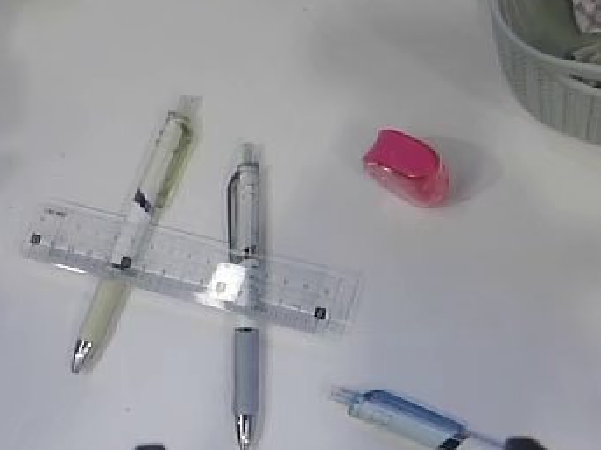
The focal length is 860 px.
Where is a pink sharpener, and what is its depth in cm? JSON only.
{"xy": [403, 161], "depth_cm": 37.8}
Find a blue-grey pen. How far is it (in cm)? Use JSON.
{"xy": [398, 415], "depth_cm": 37.7}
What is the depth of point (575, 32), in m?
0.412
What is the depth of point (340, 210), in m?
0.415
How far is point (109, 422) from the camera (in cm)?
40.9
